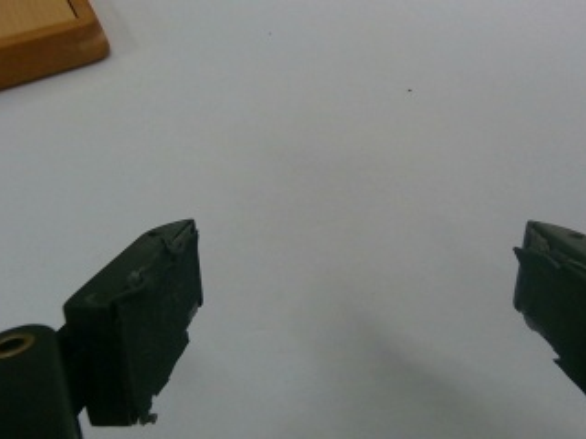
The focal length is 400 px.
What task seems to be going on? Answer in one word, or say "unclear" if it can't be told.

Unclear

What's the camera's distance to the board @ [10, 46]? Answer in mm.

199

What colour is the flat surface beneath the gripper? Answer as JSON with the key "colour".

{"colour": "white"}

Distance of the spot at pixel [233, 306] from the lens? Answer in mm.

145

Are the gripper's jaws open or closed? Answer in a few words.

Open, spread wide apart

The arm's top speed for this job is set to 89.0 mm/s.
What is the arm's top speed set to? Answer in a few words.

89.0 mm/s

